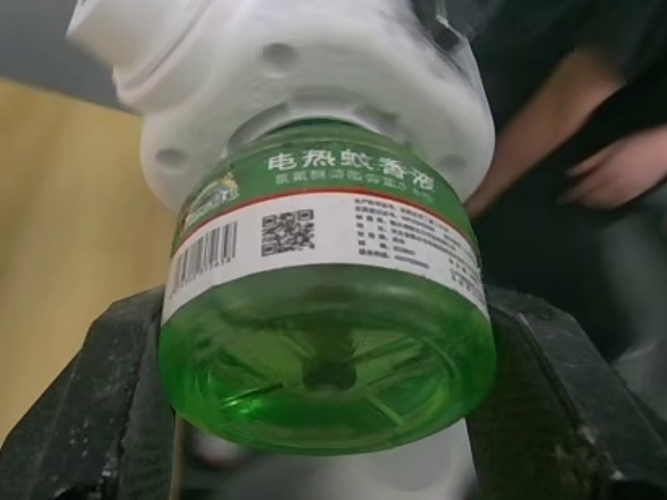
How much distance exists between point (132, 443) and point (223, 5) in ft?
0.196

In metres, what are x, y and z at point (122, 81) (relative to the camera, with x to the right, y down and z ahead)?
(-0.032, -0.025, 0.093)

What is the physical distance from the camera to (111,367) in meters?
0.068

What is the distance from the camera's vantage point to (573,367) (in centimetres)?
7.0

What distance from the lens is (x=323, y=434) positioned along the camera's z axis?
86 mm

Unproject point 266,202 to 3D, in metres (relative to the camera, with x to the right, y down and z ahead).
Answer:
(-0.007, -0.005, 0.070)

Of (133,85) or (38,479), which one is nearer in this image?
(38,479)

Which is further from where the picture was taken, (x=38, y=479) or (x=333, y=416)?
(x=333, y=416)

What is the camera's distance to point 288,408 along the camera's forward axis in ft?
0.269

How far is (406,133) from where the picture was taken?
0.325ft

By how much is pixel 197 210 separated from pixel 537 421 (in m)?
0.045

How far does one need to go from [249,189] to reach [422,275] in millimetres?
22

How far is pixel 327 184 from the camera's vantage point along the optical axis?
0.231 feet

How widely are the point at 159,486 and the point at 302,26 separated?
0.062 meters

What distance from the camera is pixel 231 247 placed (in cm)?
6.9

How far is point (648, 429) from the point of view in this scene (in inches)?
2.54

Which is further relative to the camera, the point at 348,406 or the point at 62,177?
the point at 62,177

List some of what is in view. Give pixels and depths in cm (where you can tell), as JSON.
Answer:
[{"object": "bottle", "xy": [325, 307], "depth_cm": 6.6}, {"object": "heater", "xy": [296, 49], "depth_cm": 8.9}, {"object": "person", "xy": [620, 129]}]
